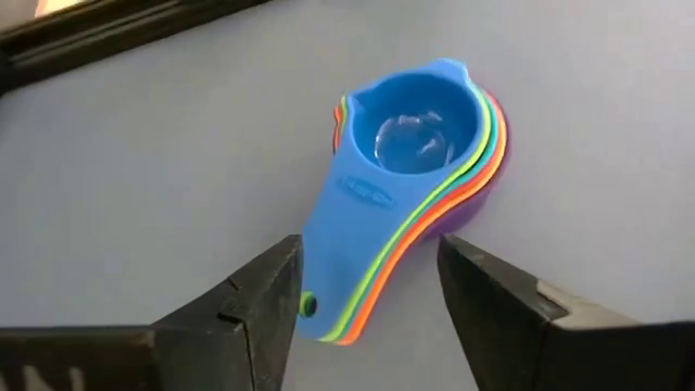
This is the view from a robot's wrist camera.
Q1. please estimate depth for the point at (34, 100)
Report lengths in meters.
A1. 0.340

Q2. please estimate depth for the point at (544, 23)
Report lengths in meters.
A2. 0.262

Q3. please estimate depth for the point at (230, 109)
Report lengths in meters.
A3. 0.284

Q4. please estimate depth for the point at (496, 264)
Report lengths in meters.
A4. 0.085

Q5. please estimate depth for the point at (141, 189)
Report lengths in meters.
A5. 0.266

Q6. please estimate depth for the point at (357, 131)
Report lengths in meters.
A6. 0.175

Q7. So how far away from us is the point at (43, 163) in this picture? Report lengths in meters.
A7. 0.298

